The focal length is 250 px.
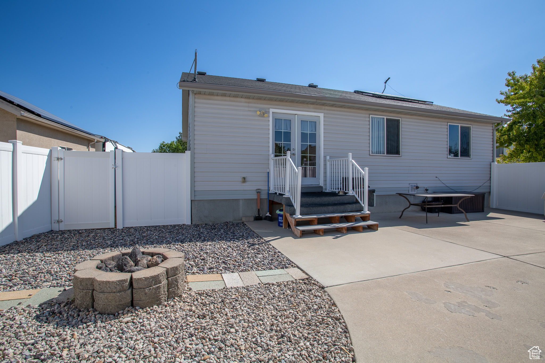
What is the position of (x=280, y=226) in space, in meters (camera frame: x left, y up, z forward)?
(-0.18, -0.99, 5.54)

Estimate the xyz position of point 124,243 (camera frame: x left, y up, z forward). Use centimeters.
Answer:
(245, -102, 421)

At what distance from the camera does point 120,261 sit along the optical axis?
2.29m

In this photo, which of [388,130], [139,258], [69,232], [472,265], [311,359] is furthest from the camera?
[388,130]

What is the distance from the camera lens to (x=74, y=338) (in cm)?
168

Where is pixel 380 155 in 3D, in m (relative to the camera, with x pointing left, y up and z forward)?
(-3.10, 0.74, 7.34)

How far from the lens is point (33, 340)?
165 centimetres

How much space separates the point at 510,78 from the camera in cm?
1159

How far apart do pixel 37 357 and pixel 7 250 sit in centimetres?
322

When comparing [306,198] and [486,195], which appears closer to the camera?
[306,198]

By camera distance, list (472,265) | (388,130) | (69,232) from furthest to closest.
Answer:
(388,130), (69,232), (472,265)

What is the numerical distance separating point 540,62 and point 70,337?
1529 cm

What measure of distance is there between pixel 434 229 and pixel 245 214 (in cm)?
411

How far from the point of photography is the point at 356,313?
80.8 inches

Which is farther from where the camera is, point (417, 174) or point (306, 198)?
point (417, 174)

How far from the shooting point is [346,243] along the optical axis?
4.24 m

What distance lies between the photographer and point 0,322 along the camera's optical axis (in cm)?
185

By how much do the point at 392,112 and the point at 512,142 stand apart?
8175mm

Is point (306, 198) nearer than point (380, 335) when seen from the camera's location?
No

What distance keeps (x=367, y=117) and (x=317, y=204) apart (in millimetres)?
3387

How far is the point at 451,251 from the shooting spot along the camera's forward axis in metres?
3.72

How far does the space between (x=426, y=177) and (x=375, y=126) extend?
2359 millimetres

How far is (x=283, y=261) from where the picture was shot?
11.0 ft
